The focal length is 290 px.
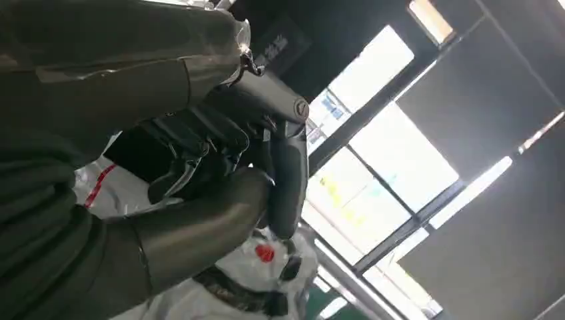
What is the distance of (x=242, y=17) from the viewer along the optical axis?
33.0cm

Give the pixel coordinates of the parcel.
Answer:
(256, 283)

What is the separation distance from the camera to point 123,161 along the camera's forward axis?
1.241ft

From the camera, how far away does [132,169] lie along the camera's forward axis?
1.250 feet
